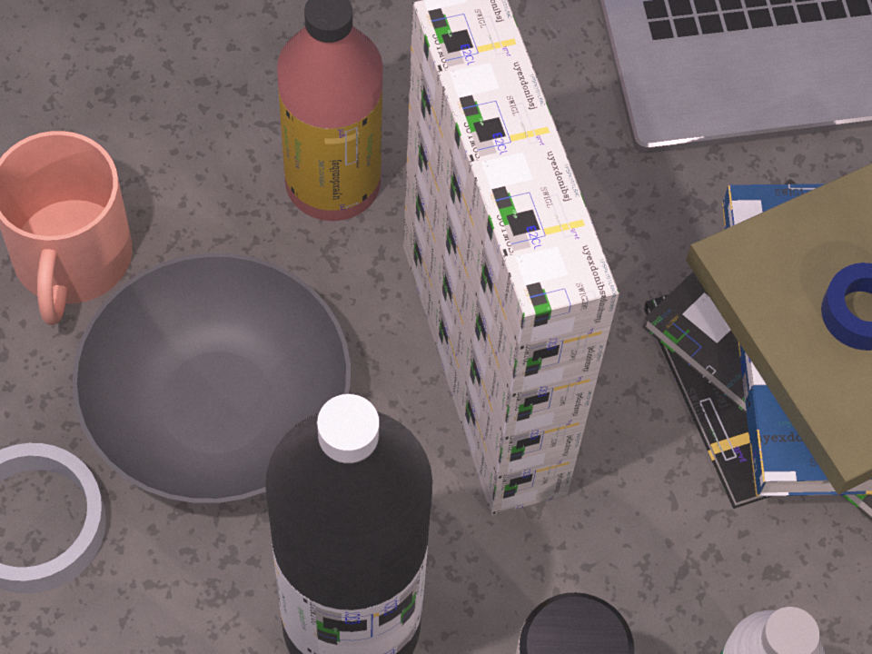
1. Depth to the bottle near 350,530, please. [m]
0.97 meters.
2. Let me know the depth of the mug near 61,203. [m]
1.33 meters.
3. I'm trying to tell which is farther from the camera, the box near 501,251 or the bowl near 205,373.
The bowl.
4. Depth of point 93,20 from the viewer, in m?
1.41 meters.
5. How far does point 566,107 lie from the point of view of this shot, in m?
1.39 meters.
6. Point 391,199 — depth, in m?
1.35 meters.
7. How far apart, point to point, are the bottle near 350,530 and the box near 501,251, in m?
0.17 meters.
